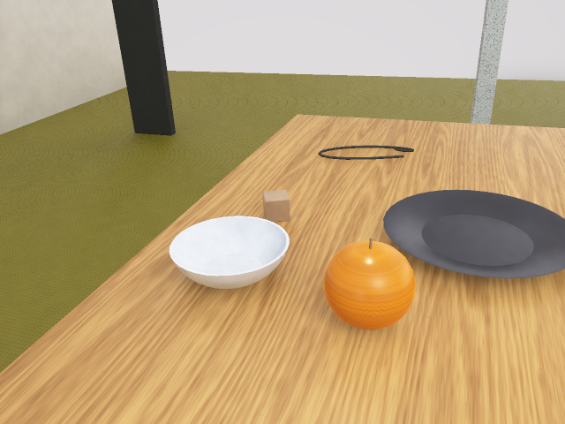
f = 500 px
What's the camera depth reading for the bowl located at 229,251, in metres? Leave out the unit.

0.591

depth of point 158,256 relative to point 384,308, how much more
Give it in metres. Leave out the unit.

0.175

From the camera, how far is point 83,395, in metres? Leave out the unit.

0.404

How far from the bowl located at 229,251 is the block located at 276,206, in metres? Leave out the unit.

0.102

